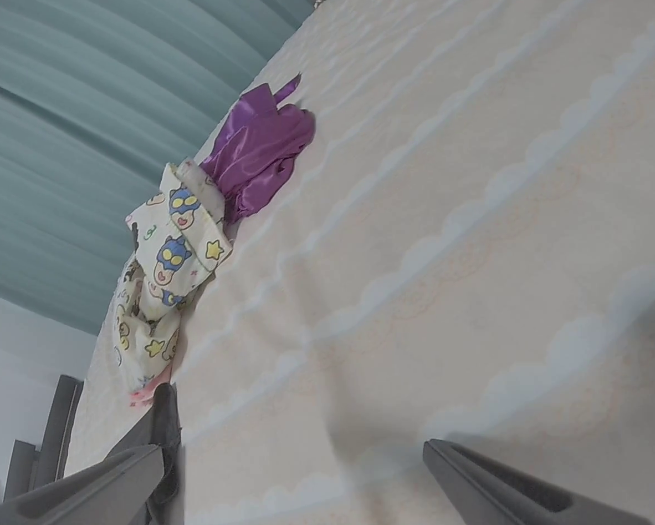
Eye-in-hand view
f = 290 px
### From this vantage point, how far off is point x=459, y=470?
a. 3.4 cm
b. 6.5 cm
b. 6.5 cm

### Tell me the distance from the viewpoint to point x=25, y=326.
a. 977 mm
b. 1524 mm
b. 1524 mm

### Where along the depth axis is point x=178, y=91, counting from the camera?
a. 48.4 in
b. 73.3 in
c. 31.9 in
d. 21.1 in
a. 48.4 in

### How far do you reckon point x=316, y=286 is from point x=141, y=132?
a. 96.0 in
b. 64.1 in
b. 64.1 in

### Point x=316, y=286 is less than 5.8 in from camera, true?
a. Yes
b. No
b. No

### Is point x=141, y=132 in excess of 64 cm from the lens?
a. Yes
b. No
a. Yes

